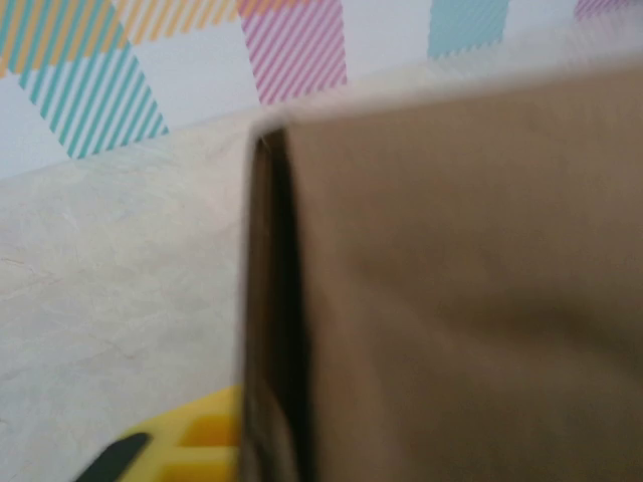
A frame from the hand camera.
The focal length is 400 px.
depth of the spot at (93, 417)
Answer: 18.9 centimeters from the camera.
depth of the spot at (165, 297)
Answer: 23.2 centimeters from the camera.
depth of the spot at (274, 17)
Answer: 32.2 centimeters from the camera.
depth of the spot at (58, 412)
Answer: 19.2 centimeters from the camera.
